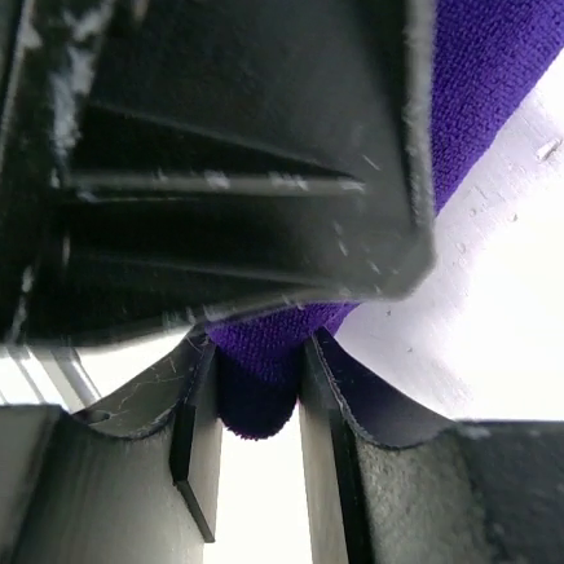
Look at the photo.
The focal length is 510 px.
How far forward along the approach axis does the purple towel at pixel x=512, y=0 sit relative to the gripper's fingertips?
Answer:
approximately 2.4 centimetres
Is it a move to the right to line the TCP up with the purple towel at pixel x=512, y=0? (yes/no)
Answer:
yes
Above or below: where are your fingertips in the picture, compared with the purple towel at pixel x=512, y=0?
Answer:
below
